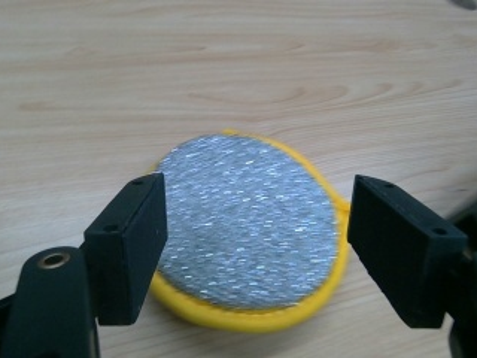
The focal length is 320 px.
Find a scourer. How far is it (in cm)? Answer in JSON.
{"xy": [252, 260], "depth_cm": 15.8}
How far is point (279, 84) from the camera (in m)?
0.277
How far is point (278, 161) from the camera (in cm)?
19.1
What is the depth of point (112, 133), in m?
0.222
